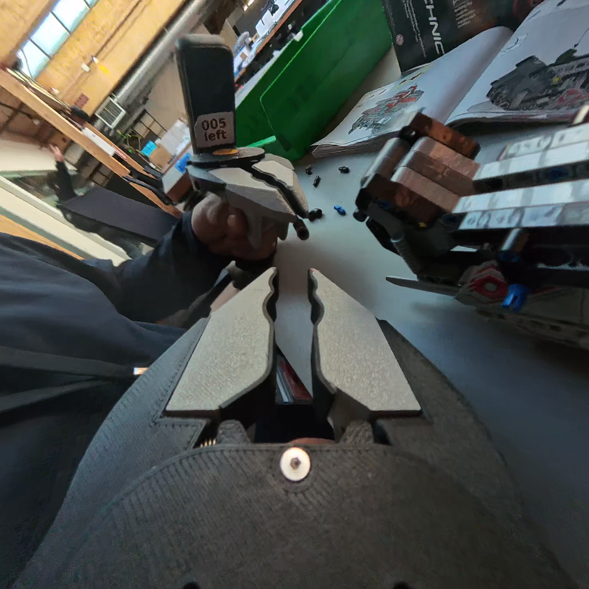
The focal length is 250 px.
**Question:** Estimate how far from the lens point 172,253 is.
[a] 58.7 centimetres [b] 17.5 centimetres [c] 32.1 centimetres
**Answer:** [c]

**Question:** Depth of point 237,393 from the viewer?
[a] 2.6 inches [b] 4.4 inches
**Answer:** [a]

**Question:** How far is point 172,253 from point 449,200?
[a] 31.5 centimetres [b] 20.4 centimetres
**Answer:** [a]

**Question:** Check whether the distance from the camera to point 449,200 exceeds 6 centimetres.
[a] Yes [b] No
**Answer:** [a]

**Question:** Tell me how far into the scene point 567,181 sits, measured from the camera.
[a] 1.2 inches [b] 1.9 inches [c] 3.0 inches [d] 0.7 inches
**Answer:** [c]

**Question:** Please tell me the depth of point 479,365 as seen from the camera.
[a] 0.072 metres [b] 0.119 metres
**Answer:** [b]

